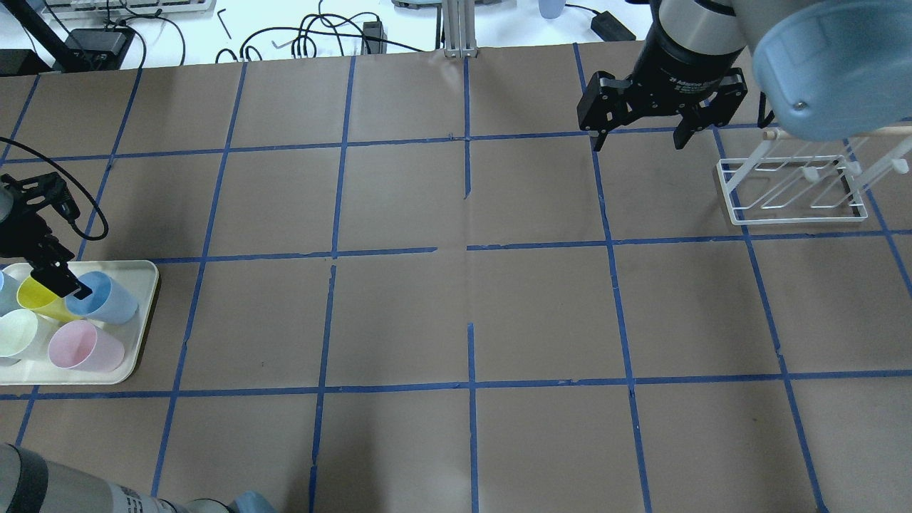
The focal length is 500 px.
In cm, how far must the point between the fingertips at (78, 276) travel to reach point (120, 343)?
12.7
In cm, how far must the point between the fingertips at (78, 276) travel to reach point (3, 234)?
15.3
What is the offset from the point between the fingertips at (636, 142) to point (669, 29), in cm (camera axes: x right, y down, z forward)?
-3.4, -5.1, -16.8
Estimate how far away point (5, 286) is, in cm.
81.8
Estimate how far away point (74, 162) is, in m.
1.02
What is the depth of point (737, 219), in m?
0.87
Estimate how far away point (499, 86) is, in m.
1.04
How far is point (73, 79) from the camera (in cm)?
111.3
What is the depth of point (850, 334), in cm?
78.8
